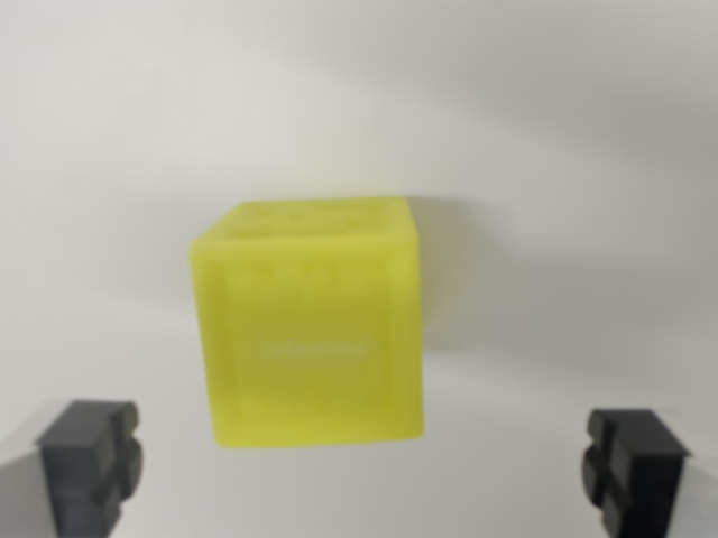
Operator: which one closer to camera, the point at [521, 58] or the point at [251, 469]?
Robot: the point at [521, 58]
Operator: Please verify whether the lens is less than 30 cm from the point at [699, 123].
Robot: yes
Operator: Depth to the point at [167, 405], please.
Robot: about 20.2 cm
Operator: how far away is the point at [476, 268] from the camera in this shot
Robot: about 18.7 cm
